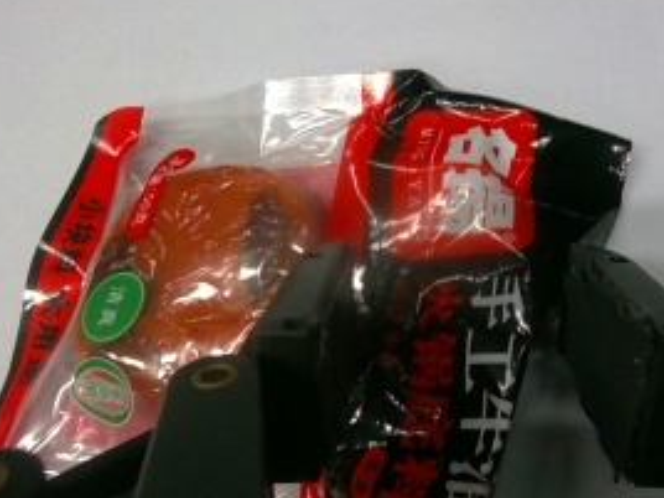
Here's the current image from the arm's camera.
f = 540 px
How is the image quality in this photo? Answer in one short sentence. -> The photo is somewhat soft and grainy, with bright reflections on the shiny plastic.
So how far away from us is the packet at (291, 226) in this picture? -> ~129mm
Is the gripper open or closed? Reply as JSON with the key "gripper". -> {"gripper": "open"}
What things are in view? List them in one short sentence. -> A red and black plastic food package with Chinese writing and a clear window lies on a pale surface, with dark gripper parts in front of it.
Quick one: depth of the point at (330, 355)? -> ~79mm
